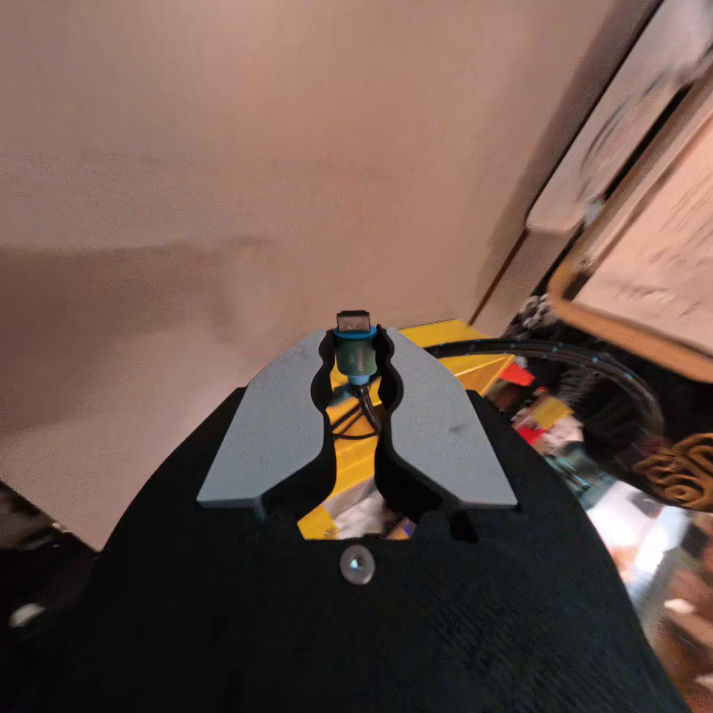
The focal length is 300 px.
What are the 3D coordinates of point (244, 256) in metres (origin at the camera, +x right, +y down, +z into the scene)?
(-0.083, -0.074, 0.223)

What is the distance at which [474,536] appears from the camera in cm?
5.9

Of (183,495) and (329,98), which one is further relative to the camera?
(329,98)

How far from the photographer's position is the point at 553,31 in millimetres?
235

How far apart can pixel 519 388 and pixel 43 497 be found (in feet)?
15.06

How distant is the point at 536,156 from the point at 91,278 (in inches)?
16.47

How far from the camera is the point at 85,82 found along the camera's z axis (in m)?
0.13

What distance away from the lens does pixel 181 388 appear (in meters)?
0.27

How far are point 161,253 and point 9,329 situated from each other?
9.4 cm

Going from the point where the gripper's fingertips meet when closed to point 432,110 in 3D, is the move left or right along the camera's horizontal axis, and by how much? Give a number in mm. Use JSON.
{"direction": "right", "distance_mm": 57}

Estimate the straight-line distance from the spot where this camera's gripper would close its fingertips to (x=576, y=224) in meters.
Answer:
0.54

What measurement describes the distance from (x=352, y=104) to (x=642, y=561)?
19.478ft

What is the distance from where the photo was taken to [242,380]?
0.31m

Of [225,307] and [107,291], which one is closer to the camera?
[107,291]

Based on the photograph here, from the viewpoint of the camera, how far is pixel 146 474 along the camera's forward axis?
1.069 feet

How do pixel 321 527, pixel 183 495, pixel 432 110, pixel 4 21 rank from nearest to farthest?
pixel 183 495, pixel 4 21, pixel 432 110, pixel 321 527

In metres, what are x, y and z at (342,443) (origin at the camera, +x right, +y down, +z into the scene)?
(-0.022, 0.136, 0.468)

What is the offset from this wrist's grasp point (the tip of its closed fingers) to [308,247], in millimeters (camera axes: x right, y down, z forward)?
(-40, -82, 102)

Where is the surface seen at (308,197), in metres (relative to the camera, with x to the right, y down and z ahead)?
(-0.035, -0.117, 0.219)

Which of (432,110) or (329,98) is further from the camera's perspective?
(432,110)

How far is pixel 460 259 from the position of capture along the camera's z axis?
0.38 metres

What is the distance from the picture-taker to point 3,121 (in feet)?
0.41

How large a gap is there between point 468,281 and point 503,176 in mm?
135

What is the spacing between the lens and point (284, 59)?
0.529ft

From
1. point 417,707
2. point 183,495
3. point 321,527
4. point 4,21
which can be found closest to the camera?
point 417,707

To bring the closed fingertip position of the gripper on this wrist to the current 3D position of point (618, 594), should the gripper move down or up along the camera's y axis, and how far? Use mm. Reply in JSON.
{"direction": "down", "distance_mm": 48}

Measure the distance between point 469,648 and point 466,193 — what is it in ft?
1.14
